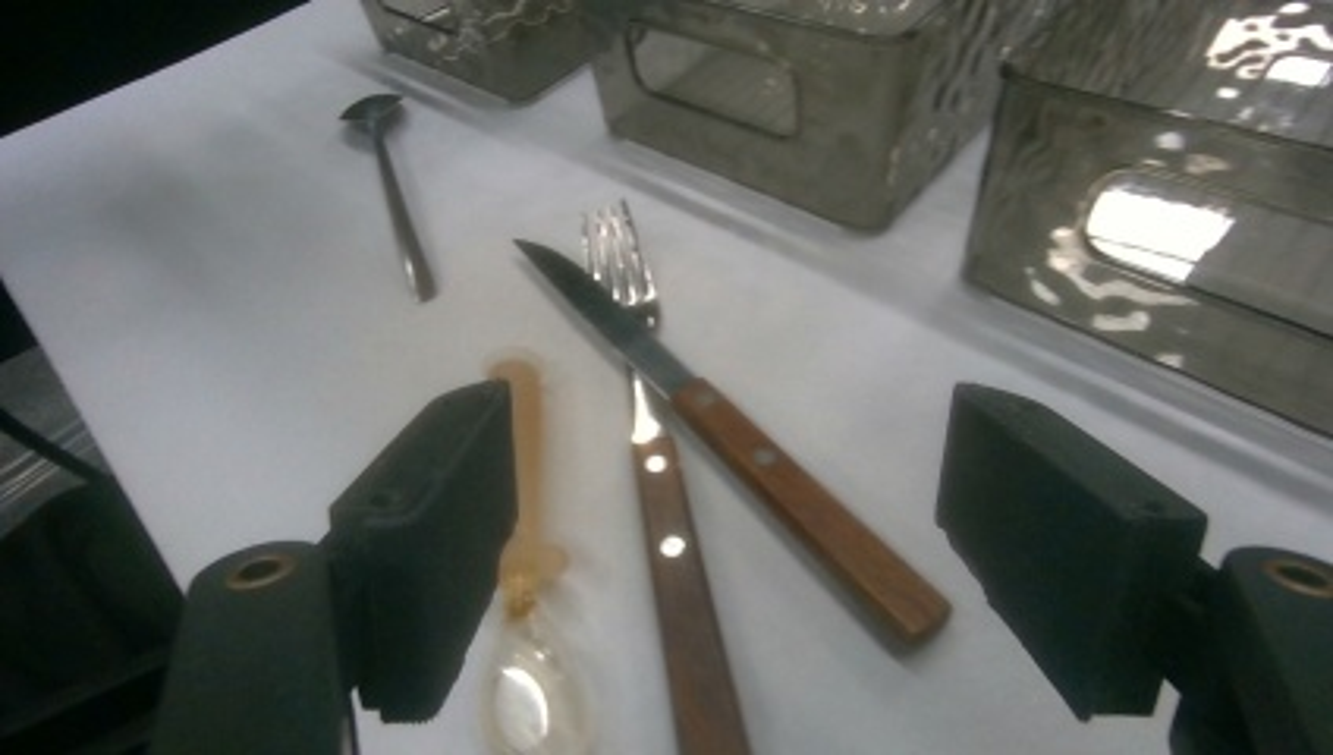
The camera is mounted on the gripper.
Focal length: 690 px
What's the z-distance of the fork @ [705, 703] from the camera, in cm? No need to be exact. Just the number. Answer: 16
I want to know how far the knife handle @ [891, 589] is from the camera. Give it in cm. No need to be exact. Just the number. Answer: 17
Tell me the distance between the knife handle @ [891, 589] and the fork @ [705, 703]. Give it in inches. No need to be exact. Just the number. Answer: 2
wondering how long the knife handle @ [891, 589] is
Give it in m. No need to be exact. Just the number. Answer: 0.10
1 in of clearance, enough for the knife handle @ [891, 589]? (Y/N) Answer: Y
